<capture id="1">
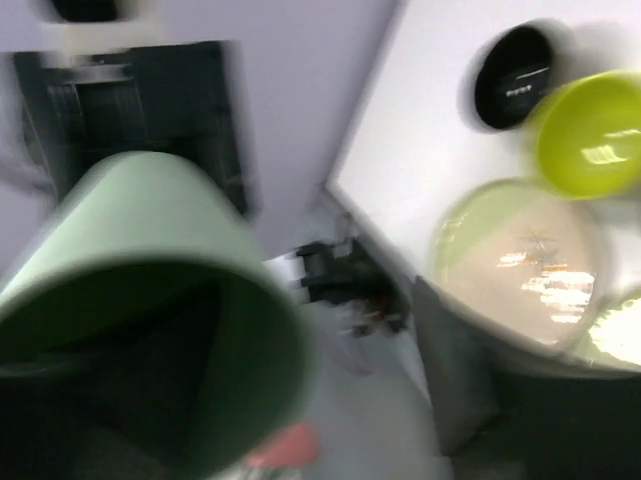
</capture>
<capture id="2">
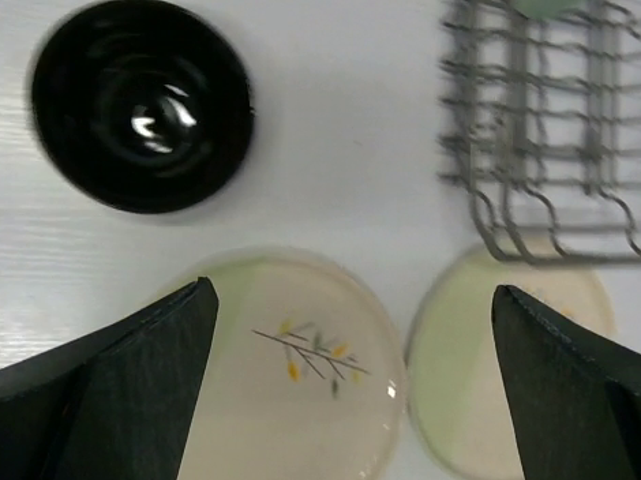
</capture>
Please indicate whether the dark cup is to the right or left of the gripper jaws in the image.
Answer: left
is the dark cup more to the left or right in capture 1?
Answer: right
